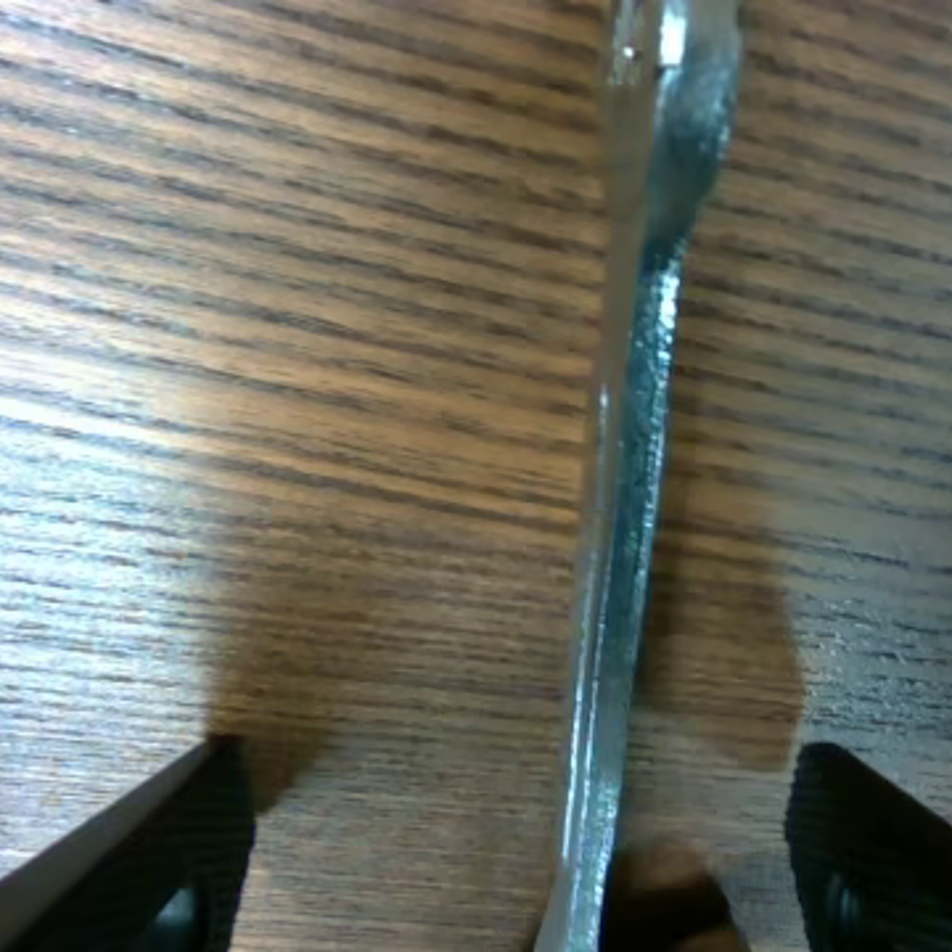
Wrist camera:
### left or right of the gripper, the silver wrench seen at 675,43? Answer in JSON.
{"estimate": "right"}

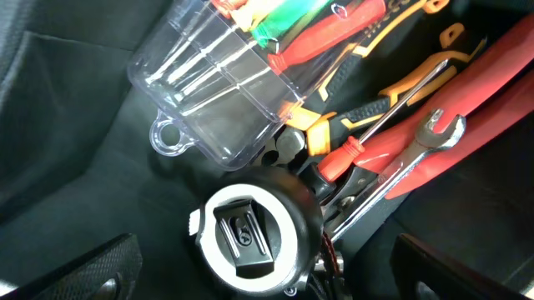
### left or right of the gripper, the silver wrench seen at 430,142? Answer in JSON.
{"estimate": "right"}

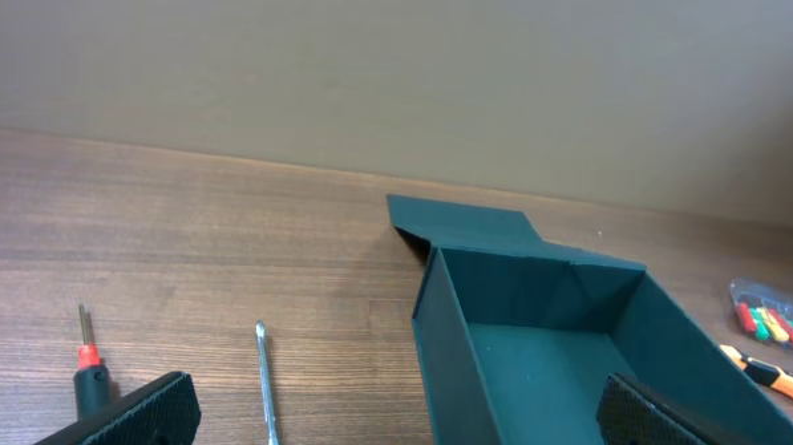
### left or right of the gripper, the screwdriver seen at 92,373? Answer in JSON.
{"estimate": "left"}

